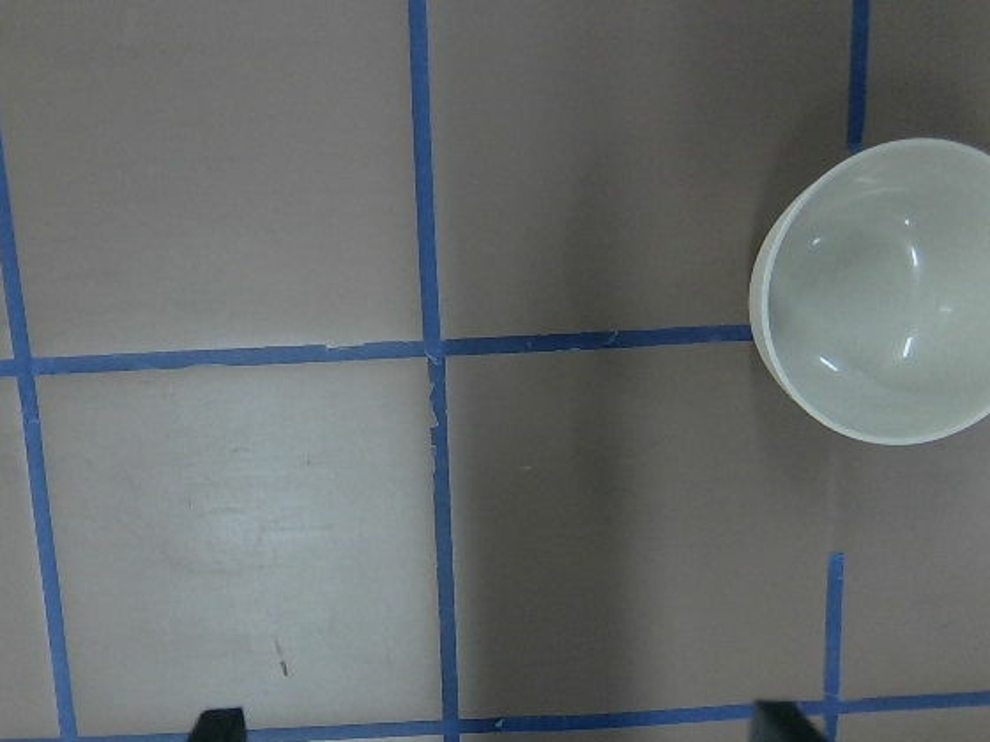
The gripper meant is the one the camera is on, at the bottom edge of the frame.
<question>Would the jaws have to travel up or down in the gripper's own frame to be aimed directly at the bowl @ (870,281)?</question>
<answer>up</answer>
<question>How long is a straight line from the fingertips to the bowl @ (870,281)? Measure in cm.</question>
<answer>41.4 centimetres</answer>
